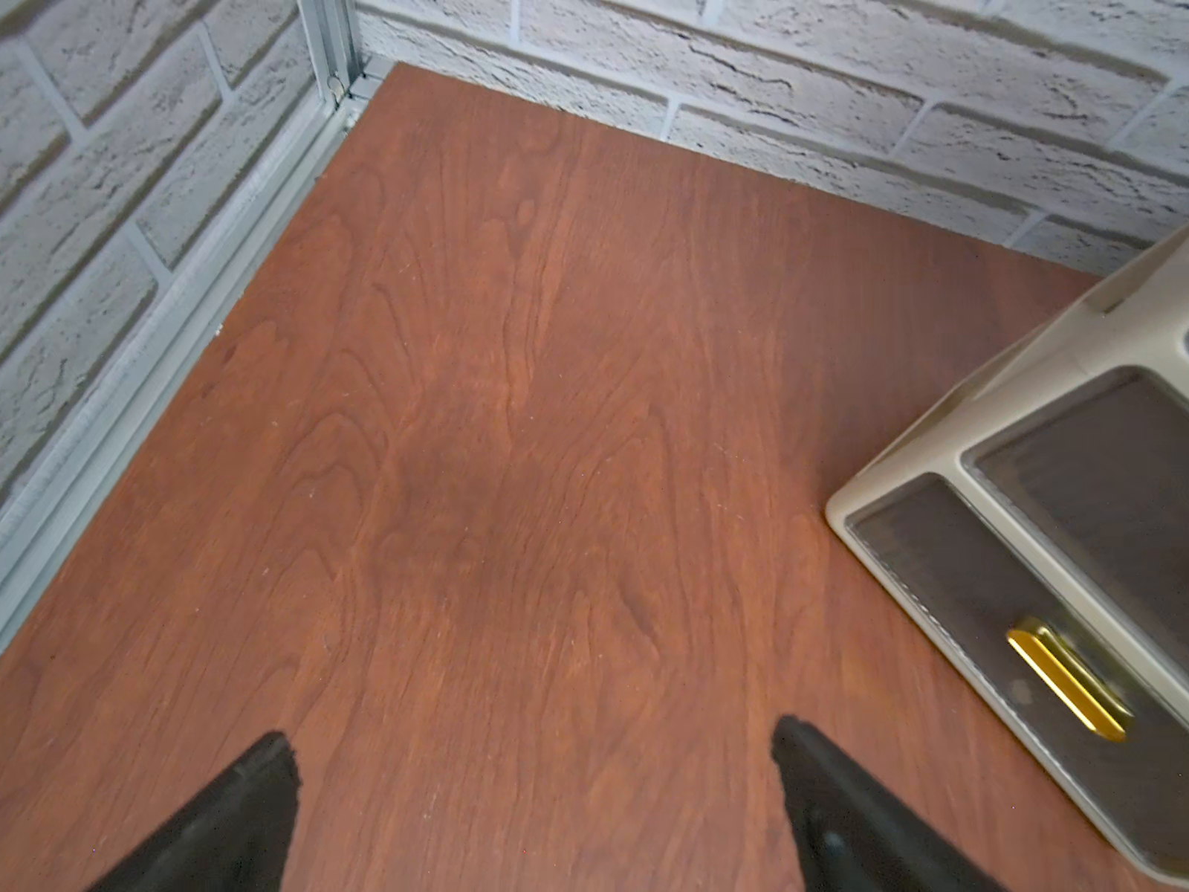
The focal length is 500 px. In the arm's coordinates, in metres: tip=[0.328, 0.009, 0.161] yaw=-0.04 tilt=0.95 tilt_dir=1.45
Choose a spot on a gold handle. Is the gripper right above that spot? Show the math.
Gold handle: pixel (1045, 652)
Spot straight below the gripper: (504, 736)
Gap right in the image ≈ 0.227 m
Gap up in the image ≈ 0.030 m
Image right, in the arm's axes = (cos(yaw), sin(yaw)) = (cos(-0.04), sin(-0.04)) = (0.999, -0.040)
Image up, in the arm's axes = (-sin(yaw), cos(yaw)) = (0.040, 0.999)
Move = gap right × image right + gap up × image up = 0.227 × (0.999, -0.040) + 0.030 × (0.040, 0.999) = (0.228, 0.021) m
Goal = tip + move = (0.328, 0.009) + (0.228, 0.021) = (0.556, 0.030) m
Length of the move = √(0.228² + 0.021²) = 0.229 m
Lined up (within 0.02 m)? 0.229 ≥ 0.02, so no
